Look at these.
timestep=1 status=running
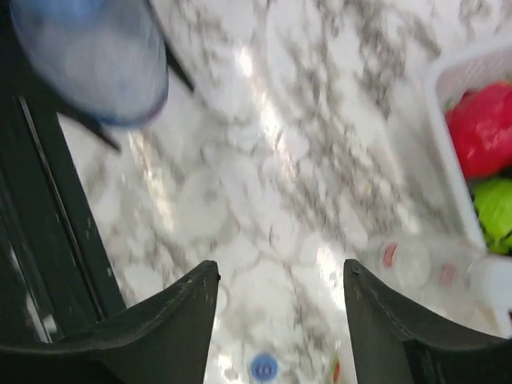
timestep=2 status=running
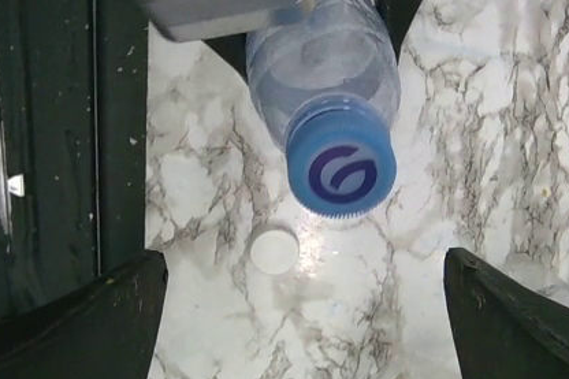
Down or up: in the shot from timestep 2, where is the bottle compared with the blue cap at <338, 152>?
Up

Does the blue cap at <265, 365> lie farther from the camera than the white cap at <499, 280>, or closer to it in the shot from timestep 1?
Farther

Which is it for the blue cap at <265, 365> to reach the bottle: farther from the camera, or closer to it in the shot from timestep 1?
Closer

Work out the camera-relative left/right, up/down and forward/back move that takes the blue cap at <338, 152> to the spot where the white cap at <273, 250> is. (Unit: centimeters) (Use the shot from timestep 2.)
Left: 4.4 cm, down: 5.9 cm, forward: 27.8 cm

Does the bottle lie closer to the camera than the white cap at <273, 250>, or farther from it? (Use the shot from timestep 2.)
Closer

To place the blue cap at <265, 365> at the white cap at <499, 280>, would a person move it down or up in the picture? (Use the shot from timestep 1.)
Up

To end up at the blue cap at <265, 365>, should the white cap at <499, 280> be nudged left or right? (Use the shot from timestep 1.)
Left

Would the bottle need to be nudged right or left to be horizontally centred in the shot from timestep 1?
Left

